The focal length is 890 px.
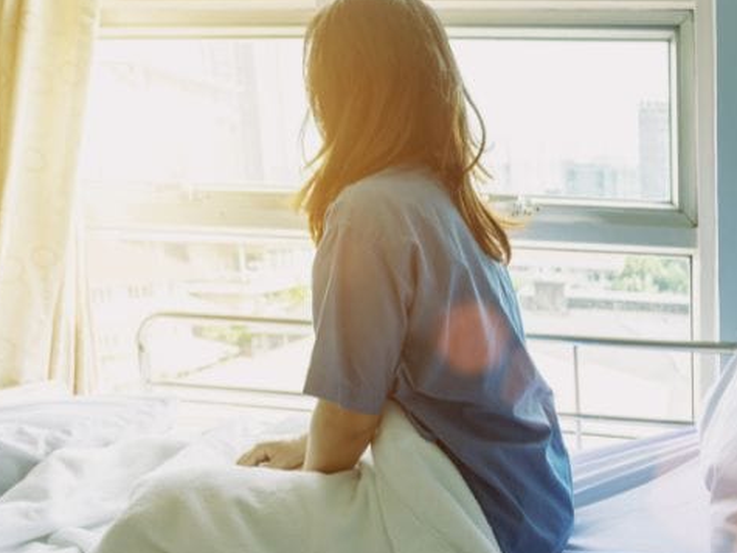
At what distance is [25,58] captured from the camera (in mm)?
2298

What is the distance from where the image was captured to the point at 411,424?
1.07m

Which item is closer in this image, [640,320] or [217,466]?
[217,466]

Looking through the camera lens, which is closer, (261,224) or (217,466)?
(217,466)

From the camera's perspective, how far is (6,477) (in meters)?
1.40

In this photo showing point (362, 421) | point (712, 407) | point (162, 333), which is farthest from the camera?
point (162, 333)

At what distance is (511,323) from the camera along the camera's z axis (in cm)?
113

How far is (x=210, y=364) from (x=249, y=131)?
737 mm

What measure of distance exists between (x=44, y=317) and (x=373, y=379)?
1.61 m

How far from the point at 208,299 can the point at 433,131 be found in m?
1.76

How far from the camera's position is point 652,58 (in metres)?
2.22

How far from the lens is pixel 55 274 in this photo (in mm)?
2391

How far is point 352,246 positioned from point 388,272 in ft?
0.17

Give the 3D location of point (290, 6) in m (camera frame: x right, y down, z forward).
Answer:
(-0.21, -0.73, 2.41)

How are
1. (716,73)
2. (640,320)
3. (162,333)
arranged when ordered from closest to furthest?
(716,73) → (640,320) → (162,333)

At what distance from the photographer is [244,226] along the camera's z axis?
2544 mm

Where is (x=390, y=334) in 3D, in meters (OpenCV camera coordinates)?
(0.03, 0.07, 1.03)

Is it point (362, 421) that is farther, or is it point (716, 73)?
point (716, 73)

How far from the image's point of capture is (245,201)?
2558 mm

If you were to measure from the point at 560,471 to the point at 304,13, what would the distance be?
5.25 ft

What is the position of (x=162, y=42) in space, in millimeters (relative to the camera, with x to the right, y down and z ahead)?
(-614, -695, 2659)

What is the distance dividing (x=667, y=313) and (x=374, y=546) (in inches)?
58.9

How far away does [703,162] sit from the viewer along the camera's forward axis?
79.0 inches
